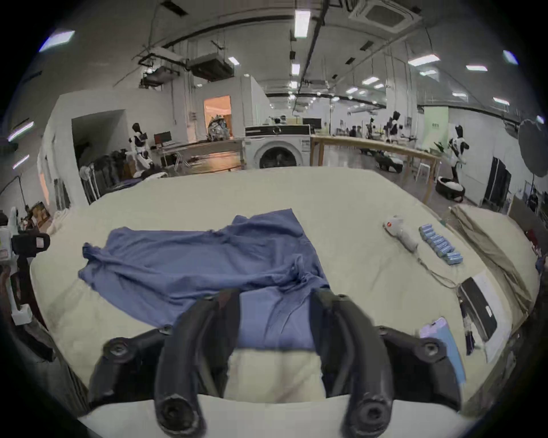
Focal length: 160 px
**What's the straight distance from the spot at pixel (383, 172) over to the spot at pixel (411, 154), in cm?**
Approximately 248.5 centimetres.

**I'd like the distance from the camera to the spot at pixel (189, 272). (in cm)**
That's 28.6 centimetres.

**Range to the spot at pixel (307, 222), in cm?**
I'd say 43.1 centimetres.

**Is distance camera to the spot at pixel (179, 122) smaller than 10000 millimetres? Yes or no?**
yes

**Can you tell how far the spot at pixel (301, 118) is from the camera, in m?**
6.822 metres, roughly.

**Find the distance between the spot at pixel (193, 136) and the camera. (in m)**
5.380 metres or so.

